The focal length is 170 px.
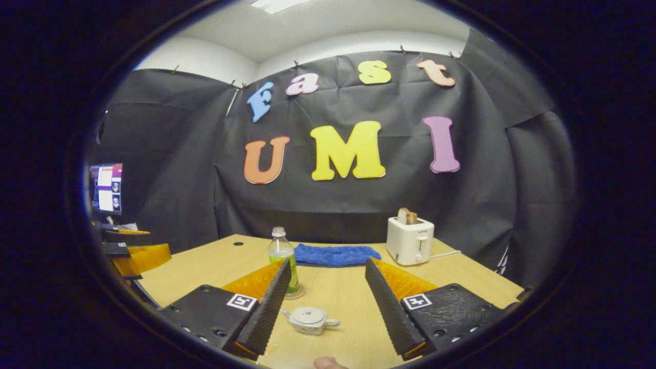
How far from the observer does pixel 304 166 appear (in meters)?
0.87

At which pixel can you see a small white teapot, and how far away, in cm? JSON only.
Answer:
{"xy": [310, 319], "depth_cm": 21.8}

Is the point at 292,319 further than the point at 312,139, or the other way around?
the point at 312,139

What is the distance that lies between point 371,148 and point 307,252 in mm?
607

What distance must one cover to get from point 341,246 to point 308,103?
2.978ft

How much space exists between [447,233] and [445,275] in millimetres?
367

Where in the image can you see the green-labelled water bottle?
[283, 259]

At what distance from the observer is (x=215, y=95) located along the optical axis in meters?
0.90

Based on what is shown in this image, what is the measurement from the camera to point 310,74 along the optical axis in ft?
2.75

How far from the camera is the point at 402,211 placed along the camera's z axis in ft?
2.07

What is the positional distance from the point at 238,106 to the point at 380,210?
1.36 metres

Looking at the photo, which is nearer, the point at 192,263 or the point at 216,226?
the point at 192,263

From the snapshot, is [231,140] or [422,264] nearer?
[422,264]

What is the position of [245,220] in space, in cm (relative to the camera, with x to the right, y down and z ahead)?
(-52.7, 14.6, 101.6)

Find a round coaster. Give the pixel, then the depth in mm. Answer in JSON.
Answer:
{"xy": [297, 293], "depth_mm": 387}

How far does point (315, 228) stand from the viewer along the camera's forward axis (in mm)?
867

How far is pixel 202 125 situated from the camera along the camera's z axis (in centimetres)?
88.2

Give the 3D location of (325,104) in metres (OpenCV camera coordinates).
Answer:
(-0.001, -0.605, 0.804)

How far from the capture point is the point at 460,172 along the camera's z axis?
600mm

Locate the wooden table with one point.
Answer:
[461, 277]

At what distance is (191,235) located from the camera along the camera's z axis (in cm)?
85.7
